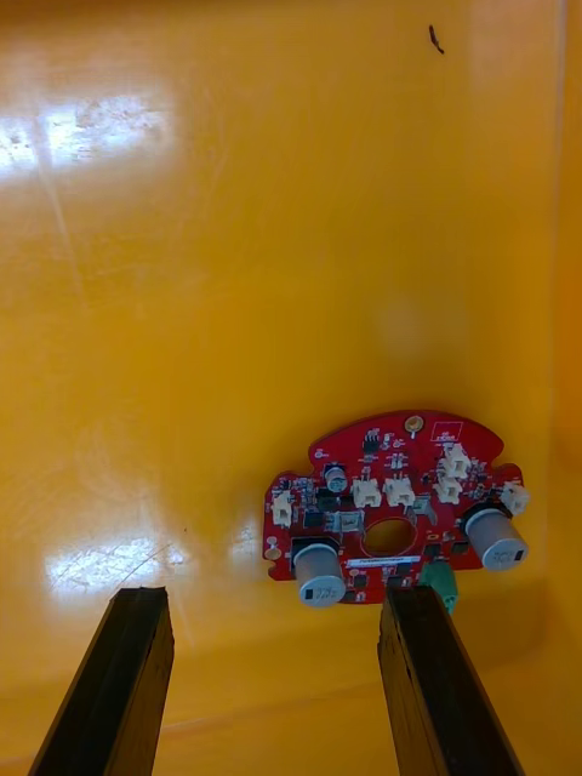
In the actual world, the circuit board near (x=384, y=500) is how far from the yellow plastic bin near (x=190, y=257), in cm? The distance is about 10.1 cm.
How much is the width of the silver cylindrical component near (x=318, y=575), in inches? That'd be about 0.6 in.
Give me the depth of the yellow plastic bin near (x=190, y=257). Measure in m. Around 0.141 m.
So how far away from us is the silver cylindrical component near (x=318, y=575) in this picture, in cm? The camera is 15.5 cm from the silver cylindrical component near (x=318, y=575).
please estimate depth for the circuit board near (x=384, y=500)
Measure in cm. Its depth is about 16.2 cm.
